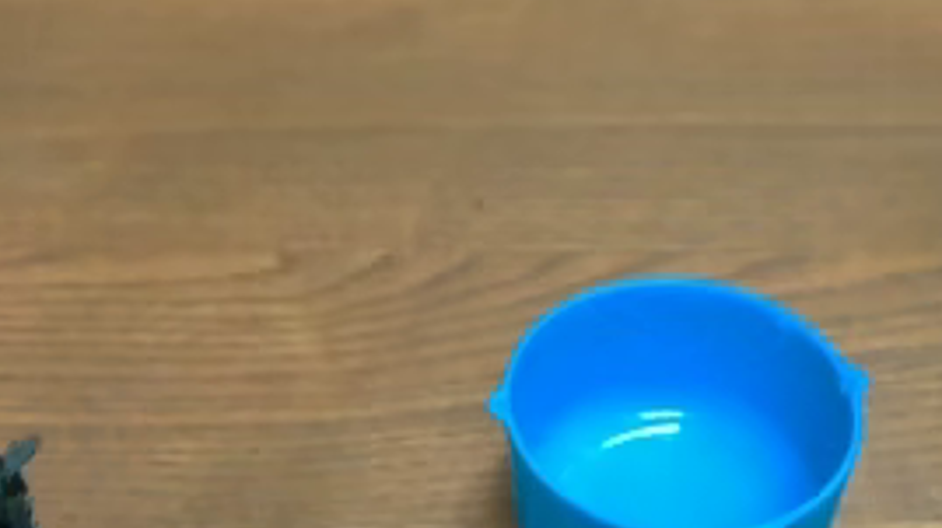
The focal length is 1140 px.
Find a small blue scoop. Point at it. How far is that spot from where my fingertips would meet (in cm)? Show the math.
Where the fingertips would meet: at (587, 523), depth ≈ 9.5 cm
Small blue scoop: at (677, 400), depth ≈ 31.7 cm
Forward = object depth - fingertip depth = 31.7 - 9.5 = 22.2 cm
Right of the fingertips ≈ 2.3 cm
Down from the fingertips ≈ 4.4 cm
Distance = √(forward² + right² + down²) = √(22.2² + 2.3² + 4.4²) = 22.7 cm
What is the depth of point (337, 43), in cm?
53.9
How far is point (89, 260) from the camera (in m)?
0.390
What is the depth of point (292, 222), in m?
0.414
